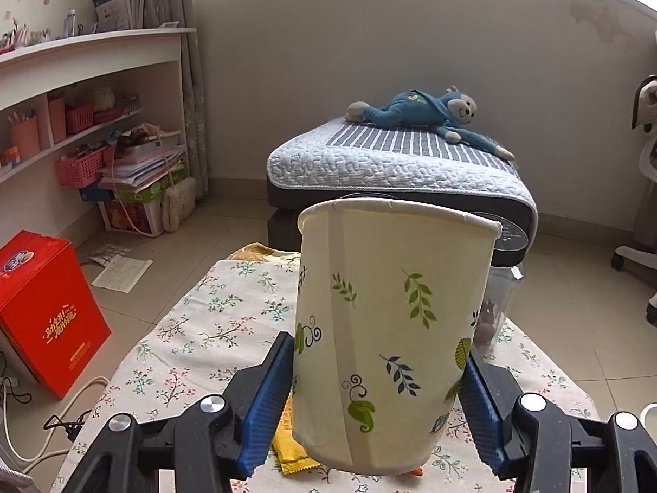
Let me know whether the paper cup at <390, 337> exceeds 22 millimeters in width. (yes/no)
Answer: Yes.
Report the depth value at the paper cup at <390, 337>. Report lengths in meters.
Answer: 0.087
